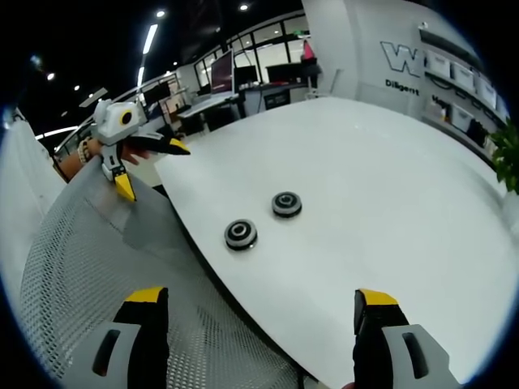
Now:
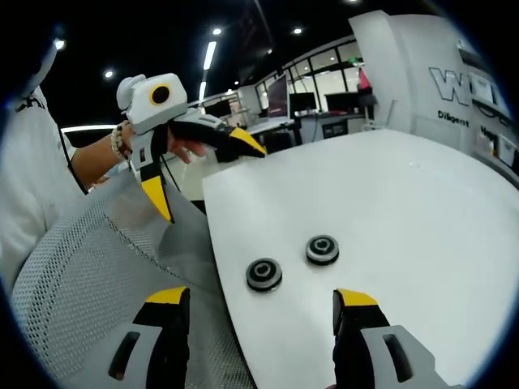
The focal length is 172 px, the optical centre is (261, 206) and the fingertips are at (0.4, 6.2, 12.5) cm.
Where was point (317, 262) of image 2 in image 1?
[284, 215]
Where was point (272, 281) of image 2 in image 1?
[249, 238]
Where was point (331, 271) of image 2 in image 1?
[297, 222]
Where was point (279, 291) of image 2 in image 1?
[257, 246]
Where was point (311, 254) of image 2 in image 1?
[278, 208]
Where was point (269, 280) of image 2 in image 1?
[247, 238]
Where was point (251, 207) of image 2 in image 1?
[211, 179]
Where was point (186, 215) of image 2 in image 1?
[152, 201]
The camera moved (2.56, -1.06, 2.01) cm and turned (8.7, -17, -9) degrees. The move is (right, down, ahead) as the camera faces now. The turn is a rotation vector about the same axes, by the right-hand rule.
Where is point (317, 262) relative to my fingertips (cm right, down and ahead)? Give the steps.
Same point in image 1: (284, 215)
Lens distortion: too large to triangulate
Depth: about 19.0 cm
Right of the camera: about 6.7 cm
Down from the camera: about 6.8 cm
Offset = (right, down, depth) - fingertips = (6.7, 6.8, 19.0) - (0.4, 6.2, 12.5) = (6.3, 0.6, 6.5) cm
Between the fingers? no
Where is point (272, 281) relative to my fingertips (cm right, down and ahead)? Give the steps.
Same point in image 1: (249, 238)
Lens distortion: small
Corrected for the turn = (249, 238) rotated by (-8.7, 17, 9) degrees = (294, 269)
Parallax in x = 294 - 272 = 22 px
Pixels from centre = 294 - 261 = 33 px
Depth = (focal length * move right - pixels from centre * move ahead) / parallax = (172 * 2.56 - 33 * 2.01) / 22 = (440.32 - 66.33) / 22 = 373.99 / 22 = 17.0 cm
Right of the camera: about 1.2 cm
Down from the camera: about 8.0 cm
Offset = (right, down, depth) - fingertips = (1.2, 8.0, 17.0) - (0.4, 6.2, 12.5) = (0.8, 1.8, 4.5) cm
Between the fingers? no
